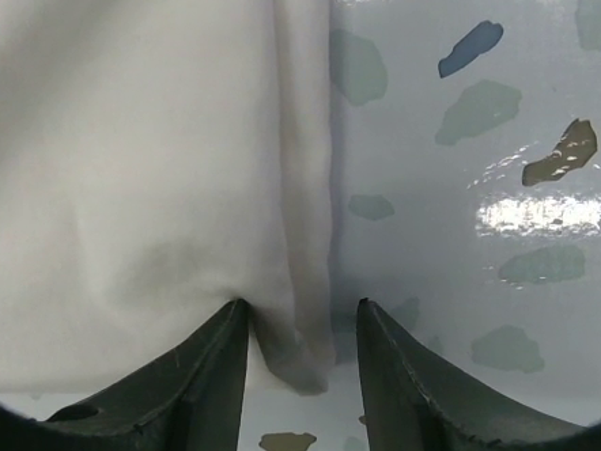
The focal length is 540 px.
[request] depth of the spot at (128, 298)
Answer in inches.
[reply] 5.8 inches.
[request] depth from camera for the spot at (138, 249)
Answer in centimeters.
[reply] 14.1 centimeters.
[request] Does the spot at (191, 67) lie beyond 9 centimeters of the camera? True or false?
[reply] True.
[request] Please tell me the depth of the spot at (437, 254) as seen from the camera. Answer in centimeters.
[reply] 14.0 centimeters.
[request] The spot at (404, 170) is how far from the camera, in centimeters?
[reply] 13.5 centimeters.
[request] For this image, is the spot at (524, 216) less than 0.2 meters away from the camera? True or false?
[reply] True.
